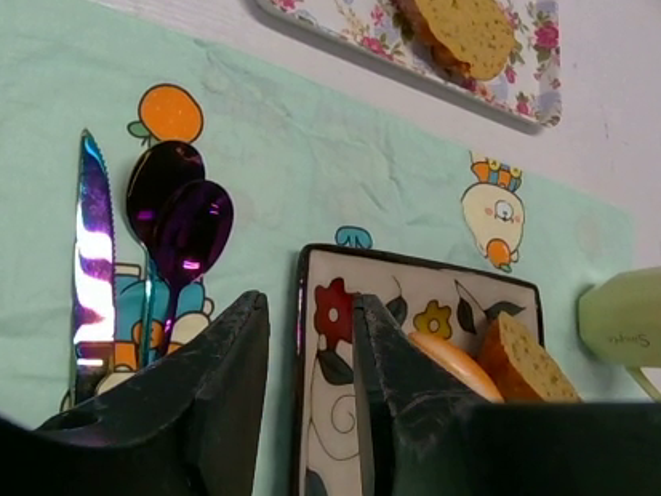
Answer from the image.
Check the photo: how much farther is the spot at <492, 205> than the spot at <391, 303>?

Around 8.9 centimeters, I think.

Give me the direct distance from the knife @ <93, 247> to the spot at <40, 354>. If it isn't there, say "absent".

5.4 centimeters

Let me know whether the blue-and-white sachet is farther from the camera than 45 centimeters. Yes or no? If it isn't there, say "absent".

absent

